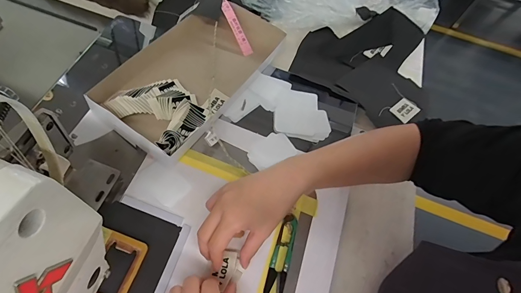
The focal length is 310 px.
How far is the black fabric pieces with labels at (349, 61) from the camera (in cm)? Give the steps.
Edges: (298, 46), (418, 46)
Real size ~ 22.0 cm
Size in pixels = 418 - 298 = 120 px
Distance from the camera = focal length * real size / size in pixels = 310 * 22.0 / 120 = 56.8 cm
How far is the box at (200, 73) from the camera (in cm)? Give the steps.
Edges: (121, 136), (247, 10)
Real size ~ 28.8 cm
Size in pixels = sqrt((247 - 121)**2 + (136 - 10)**2) = 178 px
Distance from the camera = focal length * real size / size in pixels = 310 * 28.8 / 178 = 50.2 cm
